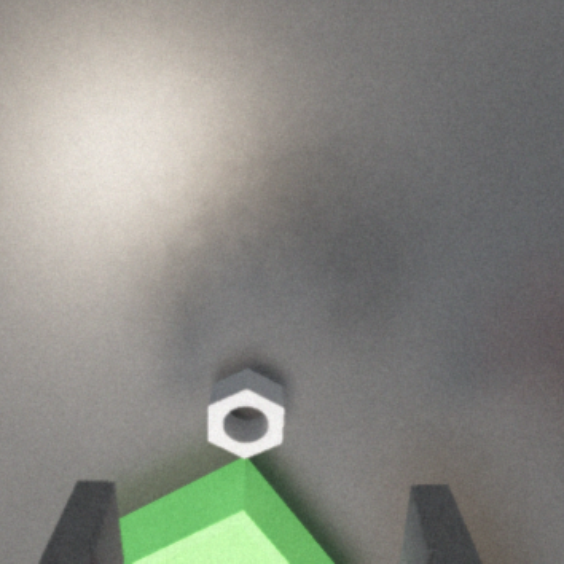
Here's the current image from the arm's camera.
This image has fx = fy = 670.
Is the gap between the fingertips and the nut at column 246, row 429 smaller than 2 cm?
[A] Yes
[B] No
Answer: [B]
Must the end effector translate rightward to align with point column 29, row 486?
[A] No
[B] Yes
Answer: [A]
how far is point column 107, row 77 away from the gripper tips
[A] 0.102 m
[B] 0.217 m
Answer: [A]
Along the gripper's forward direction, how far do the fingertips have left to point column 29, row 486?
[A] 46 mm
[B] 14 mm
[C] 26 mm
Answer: [A]
